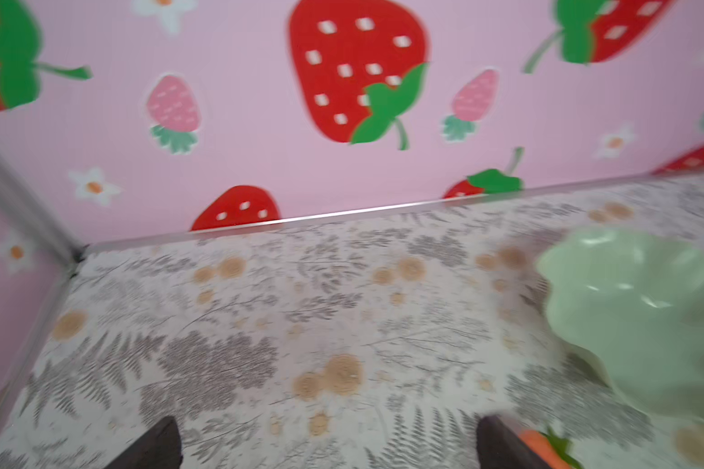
If a crop mistakenly cut the paler strawberry at pixel (173, 108) out of the photo, which half was removed, right or left?
left
Turned a quarter turn counterclockwise, would the big red strawberry at pixel (357, 39) sit above the paler strawberry at pixel (173, 108) in the picture?
yes
Which side should I shove the pale green fruit bowl at pixel (671, 326) from, right or left, so it slides out of the frame across the more distant side edge?
right
